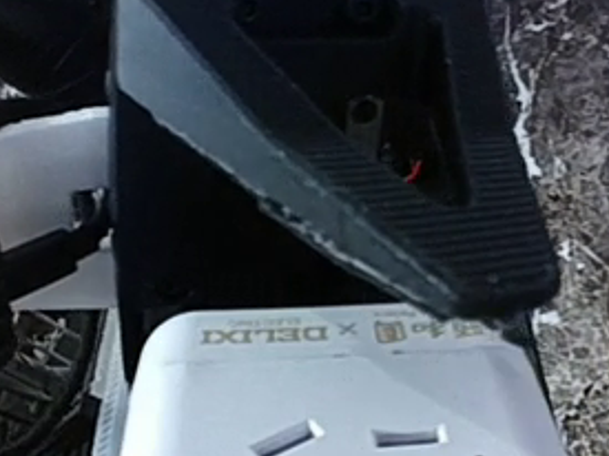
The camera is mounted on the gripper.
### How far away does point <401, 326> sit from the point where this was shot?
Depth: 10.6 cm.

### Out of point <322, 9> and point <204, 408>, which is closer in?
It's point <204, 408>.

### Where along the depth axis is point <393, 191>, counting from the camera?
Estimated at 9.4 cm.

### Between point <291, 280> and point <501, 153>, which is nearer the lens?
The closer one is point <501, 153>.

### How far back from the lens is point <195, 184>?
About 14.7 cm from the camera.

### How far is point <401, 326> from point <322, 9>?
It comes to 5.8 cm.

